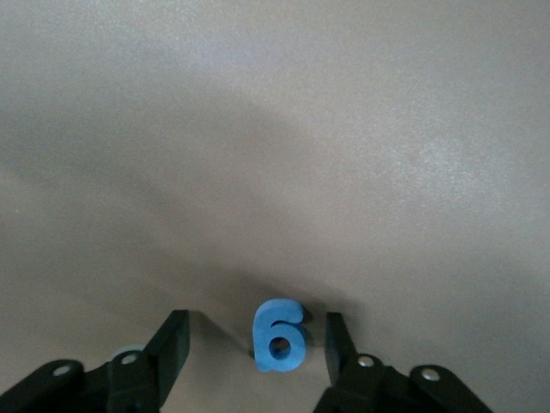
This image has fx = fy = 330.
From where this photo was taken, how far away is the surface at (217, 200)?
Somewhere near 14.5 cm.
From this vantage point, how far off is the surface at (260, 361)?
15.0 cm, roughly.
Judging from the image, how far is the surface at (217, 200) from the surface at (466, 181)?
Straight line: 10.6 cm.
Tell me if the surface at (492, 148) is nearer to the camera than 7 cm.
No
